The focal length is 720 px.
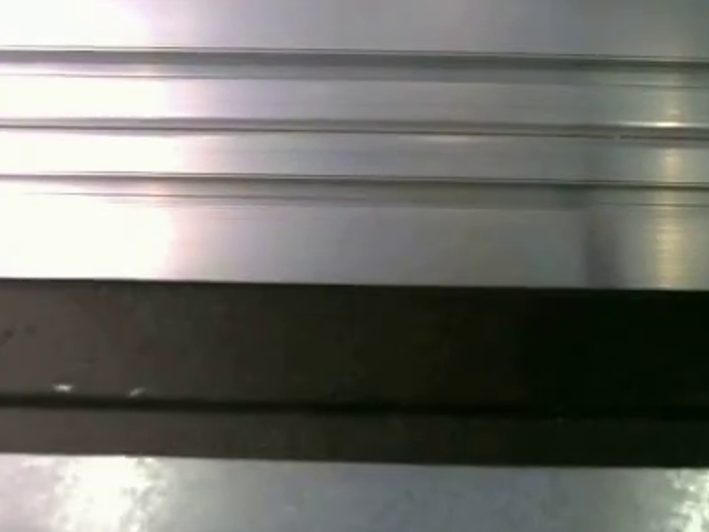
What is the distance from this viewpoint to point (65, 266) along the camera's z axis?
23.9 cm

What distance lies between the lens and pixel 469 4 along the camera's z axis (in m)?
0.225

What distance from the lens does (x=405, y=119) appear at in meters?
0.230

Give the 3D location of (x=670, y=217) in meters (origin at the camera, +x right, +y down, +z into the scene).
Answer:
(0.102, -0.016, 0.223)

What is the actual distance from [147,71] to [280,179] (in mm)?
55

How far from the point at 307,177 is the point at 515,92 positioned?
7.2 cm

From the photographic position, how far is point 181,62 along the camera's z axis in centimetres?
23.4

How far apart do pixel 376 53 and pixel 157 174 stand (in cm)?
8.1

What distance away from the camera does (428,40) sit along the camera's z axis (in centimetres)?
22.7

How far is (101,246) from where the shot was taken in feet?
0.782

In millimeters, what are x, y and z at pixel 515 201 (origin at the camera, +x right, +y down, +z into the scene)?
(52, -21, 228)

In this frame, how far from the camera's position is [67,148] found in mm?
238

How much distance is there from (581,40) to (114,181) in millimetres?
157

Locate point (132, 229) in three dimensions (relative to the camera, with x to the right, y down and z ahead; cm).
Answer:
(-7.2, -1.2, 23.8)

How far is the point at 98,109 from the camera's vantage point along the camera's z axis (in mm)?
237

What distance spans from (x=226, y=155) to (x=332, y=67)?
0.045 metres

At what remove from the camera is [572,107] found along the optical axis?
0.226m
